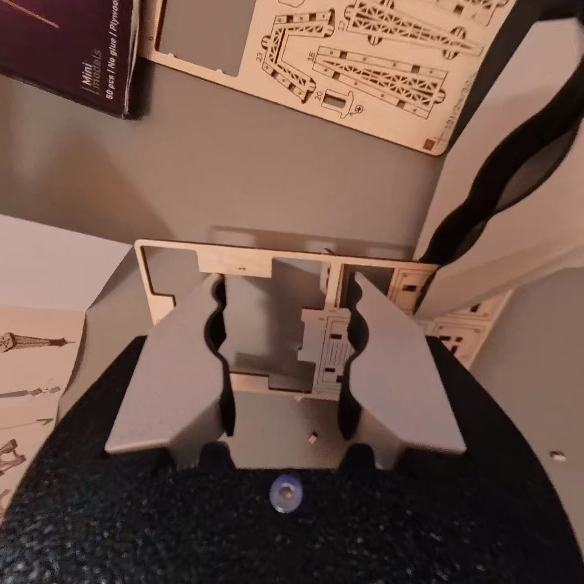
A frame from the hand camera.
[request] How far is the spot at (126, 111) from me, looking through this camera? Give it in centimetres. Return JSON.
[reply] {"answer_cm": 14.8}
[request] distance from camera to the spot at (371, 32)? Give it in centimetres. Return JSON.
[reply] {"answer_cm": 13.2}
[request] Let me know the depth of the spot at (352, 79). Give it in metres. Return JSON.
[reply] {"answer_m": 0.137}
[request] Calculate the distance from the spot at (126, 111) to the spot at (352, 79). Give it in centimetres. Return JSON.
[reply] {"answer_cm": 11.6}
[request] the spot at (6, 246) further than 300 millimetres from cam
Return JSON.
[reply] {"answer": false}
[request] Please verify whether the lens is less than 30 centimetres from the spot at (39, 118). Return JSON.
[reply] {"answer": true}
